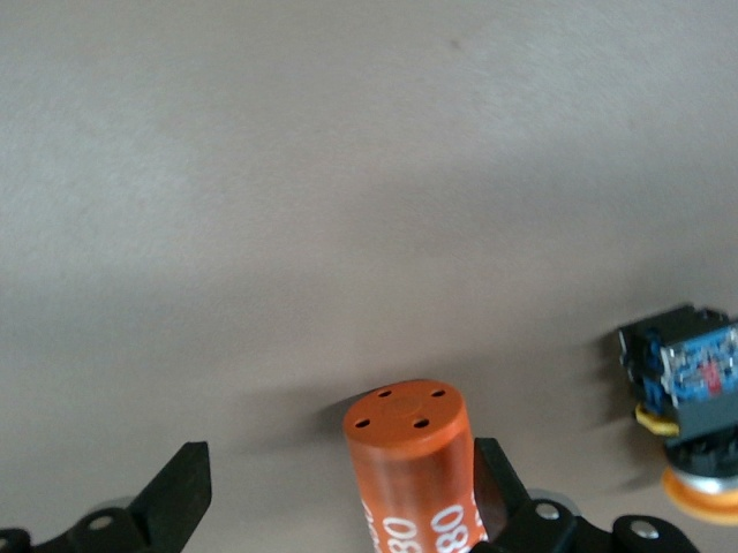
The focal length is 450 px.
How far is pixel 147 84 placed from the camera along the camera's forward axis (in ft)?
0.495

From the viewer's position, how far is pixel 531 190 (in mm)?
167

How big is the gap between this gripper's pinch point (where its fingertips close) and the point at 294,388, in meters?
0.031

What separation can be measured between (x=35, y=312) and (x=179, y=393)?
2.34 inches

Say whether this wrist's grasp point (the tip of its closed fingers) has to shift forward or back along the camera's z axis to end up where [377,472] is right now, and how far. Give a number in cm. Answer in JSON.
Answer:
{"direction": "back", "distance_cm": 2.1}

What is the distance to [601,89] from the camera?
162 mm

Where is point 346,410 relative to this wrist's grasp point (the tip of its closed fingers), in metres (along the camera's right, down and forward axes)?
(0.000, -0.011, 0.014)

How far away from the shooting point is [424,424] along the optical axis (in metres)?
0.148

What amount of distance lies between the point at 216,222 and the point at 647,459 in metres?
0.206

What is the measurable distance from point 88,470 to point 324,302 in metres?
0.117

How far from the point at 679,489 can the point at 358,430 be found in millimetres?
135

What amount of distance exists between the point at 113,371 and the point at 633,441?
216 millimetres

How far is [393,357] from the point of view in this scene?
6.95 inches

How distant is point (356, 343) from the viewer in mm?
174

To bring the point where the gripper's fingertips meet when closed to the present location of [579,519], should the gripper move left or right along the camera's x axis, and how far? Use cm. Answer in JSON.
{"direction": "right", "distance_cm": 5.8}

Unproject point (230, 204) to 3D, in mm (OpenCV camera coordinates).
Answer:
(-51, -28, 161)

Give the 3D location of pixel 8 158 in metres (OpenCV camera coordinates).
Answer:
(-0.125, -0.042, 0.152)

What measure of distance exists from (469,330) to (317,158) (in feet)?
0.287

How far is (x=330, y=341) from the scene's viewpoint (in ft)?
0.569

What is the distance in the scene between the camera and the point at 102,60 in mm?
148

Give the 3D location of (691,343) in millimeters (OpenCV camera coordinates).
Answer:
(113, 22, 157)

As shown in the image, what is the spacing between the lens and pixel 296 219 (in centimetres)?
16.3
